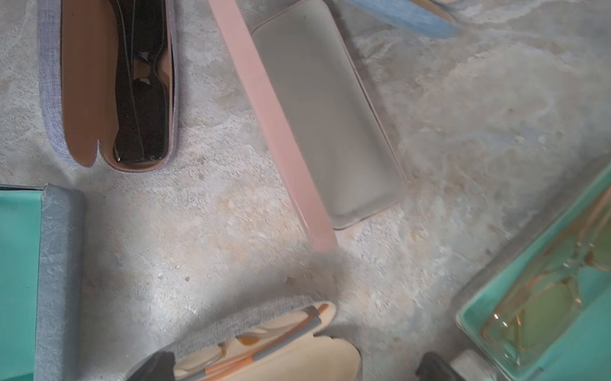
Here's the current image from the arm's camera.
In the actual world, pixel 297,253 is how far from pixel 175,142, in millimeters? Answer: 136
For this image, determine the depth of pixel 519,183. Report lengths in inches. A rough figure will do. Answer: 9
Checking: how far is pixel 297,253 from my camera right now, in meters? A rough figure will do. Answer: 0.24
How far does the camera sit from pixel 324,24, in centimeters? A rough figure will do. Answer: 25
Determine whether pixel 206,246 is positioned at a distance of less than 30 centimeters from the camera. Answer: yes
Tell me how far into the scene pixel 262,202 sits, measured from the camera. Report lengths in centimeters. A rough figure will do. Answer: 25
